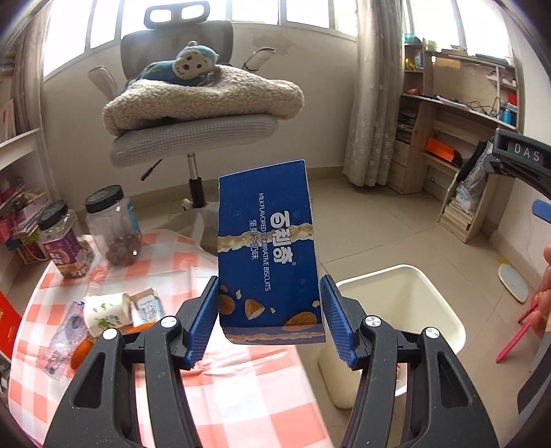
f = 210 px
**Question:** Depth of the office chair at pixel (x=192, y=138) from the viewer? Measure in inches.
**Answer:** Roughly 16.5 inches.

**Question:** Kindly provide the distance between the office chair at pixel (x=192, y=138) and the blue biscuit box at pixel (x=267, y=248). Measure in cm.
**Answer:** Roughly 41.2 centimeters.

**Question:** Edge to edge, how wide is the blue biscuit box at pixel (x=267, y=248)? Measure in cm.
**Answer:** Roughly 5.2 centimeters.

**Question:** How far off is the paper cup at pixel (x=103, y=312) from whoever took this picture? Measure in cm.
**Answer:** Roughly 23.0 centimeters.

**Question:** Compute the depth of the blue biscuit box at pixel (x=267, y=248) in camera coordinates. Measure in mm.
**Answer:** Roughly 108 millimeters.

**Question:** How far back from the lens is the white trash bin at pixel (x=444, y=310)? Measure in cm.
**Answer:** Roughly 27.5 centimeters.

